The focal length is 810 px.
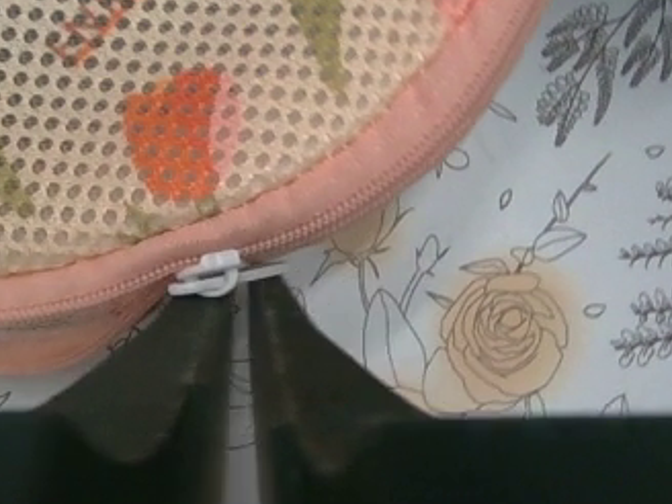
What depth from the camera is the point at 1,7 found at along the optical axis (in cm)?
11.6

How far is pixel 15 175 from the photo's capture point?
4.78 inches

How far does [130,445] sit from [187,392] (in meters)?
0.019

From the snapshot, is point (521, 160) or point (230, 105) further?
point (521, 160)

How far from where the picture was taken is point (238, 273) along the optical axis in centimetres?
13.2

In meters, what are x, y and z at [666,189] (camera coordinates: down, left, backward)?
(-0.014, -0.071, -0.181)

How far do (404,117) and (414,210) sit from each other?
0.040m

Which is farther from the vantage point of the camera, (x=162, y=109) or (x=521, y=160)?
(x=521, y=160)

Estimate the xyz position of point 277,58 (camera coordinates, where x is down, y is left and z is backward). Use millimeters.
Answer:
(-32, 10, -129)

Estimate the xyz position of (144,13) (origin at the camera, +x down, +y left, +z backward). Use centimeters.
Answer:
(-3.8, 3.0, -12.2)

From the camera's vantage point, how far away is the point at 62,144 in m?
0.124

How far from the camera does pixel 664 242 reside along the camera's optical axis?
0.593ft

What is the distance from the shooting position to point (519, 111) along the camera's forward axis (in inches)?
6.90

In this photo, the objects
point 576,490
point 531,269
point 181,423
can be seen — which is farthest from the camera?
point 531,269

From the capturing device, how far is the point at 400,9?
0.432ft

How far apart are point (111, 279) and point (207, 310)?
20mm

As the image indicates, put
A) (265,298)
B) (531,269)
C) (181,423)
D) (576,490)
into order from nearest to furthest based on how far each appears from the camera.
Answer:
(576,490) → (181,423) → (265,298) → (531,269)

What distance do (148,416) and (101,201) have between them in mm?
58

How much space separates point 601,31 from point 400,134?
0.074 m

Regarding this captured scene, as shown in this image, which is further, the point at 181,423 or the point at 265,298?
the point at 265,298

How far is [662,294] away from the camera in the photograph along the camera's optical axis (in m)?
0.180

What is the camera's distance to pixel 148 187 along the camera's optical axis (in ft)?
0.420
